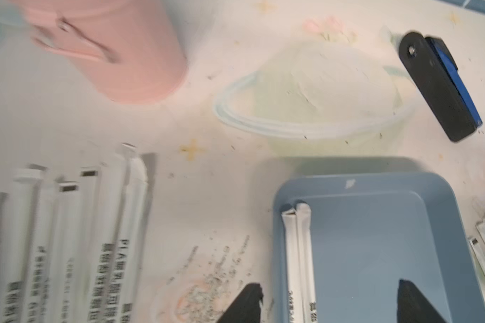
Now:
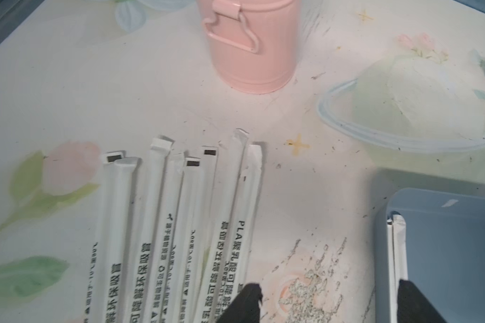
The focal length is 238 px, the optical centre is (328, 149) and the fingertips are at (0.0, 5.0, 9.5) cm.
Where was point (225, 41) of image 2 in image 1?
[68, 54]
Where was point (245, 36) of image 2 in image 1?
[87, 46]
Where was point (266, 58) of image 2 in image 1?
[130, 66]
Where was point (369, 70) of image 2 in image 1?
[271, 61]
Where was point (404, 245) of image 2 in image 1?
[309, 231]
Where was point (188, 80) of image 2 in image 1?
[59, 100]
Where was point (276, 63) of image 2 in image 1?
[148, 69]
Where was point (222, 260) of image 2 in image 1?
[105, 283]
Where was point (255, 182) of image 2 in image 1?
[140, 197]
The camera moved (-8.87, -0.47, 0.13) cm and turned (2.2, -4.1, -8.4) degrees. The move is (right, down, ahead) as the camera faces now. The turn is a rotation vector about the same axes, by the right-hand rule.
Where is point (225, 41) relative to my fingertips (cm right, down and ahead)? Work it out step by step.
Same point in image 1: (68, 54)
Lens distortion: small
Corrected for the turn = (68, 54) rotated by (-2.2, 4.1, 8.4) degrees = (121, 38)
Shift in x = 121 - 225 = -104 px
Pixels from centre = 121 - 328 = -207 px
Depth = (focal length * move right - pixels from centre * move ahead) / shift = (238 * (-8.87) - (-207) * 0.13) / (-104) = (-2111.06 - (-26.91)) / (-104) = -2084.15 / (-104) = 20.0 cm
Right of the camera ~ -8.6 cm
Down from the camera ~ -8.6 cm
Offset = (right, down, depth) - fingertips = (-8.6, -8.6, 20.0) - (0.0, 5.0, 9.5) = (-8.6, -13.6, 10.5) cm
Between the fingers? no
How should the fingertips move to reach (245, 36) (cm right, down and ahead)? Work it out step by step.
Same point in image 1: (87, 46)
Lens distortion: small
Corrected for the turn = (87, 46) rotated by (-2.2, 4.1, 8.4) degrees = (138, 33)
Shift in x = 138 - 245 = -107 px
Pixels from centre = 138 - 328 = -190 px
Depth = (focal length * move right - pixels from centre * move ahead) / shift = (238 * (-8.87) - (-190) * 0.13) / (-107) = (-2111.06 - (-24.7)) / (-107) = -2086.36 / (-107) = 19.5 cm
Right of the camera ~ -6.8 cm
Down from the camera ~ -8.7 cm
Offset = (right, down, depth) - fingertips = (-6.8, -8.7, 19.5) - (0.0, 5.0, 9.5) = (-6.8, -13.7, 10.0) cm
Between the fingers? no
